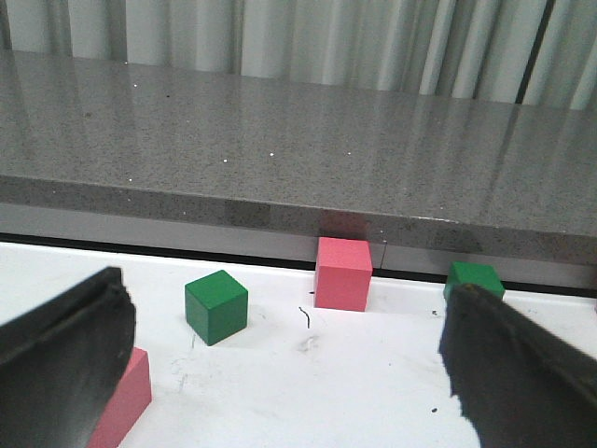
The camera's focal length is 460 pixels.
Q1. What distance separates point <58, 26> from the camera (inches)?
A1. Depth: 43.1 inches.

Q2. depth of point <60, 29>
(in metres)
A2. Maybe 1.097 metres.

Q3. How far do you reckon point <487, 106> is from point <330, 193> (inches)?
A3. About 24.6 inches apart.

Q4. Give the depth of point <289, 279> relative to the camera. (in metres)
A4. Estimated at 0.570 metres.

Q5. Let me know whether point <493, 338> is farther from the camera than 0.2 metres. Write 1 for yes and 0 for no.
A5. 0

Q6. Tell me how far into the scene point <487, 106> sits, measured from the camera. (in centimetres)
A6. About 103.3 centimetres.

